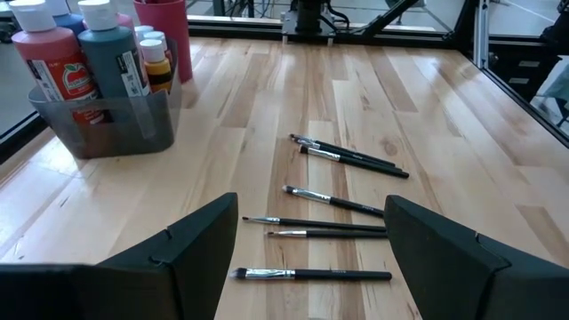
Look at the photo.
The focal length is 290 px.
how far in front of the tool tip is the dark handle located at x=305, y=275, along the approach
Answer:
3.9 inches.
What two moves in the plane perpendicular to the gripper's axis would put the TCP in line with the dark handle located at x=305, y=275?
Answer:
Right: 0.2 inches and down: 4.6 inches.
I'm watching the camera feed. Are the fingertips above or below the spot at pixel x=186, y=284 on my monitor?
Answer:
Above.
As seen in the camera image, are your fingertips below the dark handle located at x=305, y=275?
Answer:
No.
